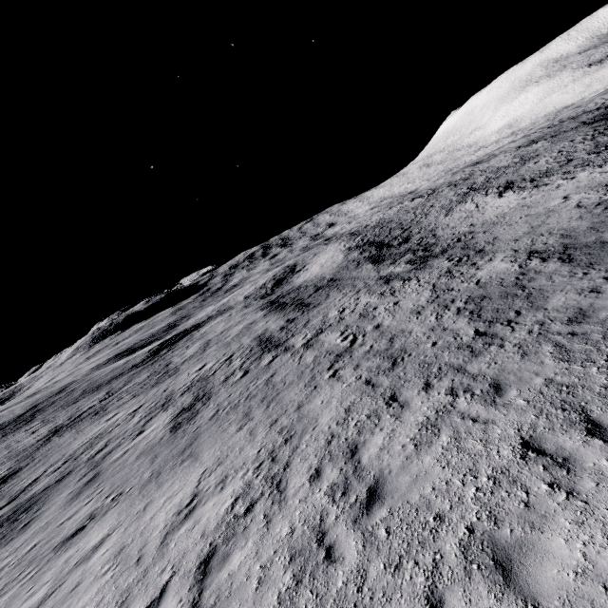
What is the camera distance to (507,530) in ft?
14.5

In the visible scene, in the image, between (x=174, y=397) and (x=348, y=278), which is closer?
(x=174, y=397)

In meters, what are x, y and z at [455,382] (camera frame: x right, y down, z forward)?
(4.33, 2.24, 8.69)

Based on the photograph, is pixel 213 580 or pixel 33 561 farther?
pixel 33 561

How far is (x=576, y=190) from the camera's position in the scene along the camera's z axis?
26.0m

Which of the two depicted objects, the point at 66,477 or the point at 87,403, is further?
the point at 87,403

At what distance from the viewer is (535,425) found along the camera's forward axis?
19.5ft

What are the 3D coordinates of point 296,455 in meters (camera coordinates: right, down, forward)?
(-0.21, 4.46, 8.95)

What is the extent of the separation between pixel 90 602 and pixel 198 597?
364cm

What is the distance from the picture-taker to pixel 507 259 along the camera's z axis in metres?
17.3

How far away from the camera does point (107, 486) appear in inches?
535

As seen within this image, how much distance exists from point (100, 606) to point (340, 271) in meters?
36.6

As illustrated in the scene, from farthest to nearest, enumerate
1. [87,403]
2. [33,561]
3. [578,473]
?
[87,403] → [33,561] → [578,473]

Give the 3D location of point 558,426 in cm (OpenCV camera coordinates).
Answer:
(475, 228, 568)

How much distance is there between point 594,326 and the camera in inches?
321

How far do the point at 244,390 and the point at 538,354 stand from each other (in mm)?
13403

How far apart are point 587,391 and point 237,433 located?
1108 cm

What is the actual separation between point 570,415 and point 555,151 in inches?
2242

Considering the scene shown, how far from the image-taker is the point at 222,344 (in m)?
30.9

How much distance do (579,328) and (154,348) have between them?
2065 inches

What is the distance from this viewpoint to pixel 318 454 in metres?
8.50

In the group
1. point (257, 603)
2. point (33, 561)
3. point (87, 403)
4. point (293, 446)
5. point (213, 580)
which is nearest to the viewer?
point (257, 603)

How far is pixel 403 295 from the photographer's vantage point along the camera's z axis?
774 inches
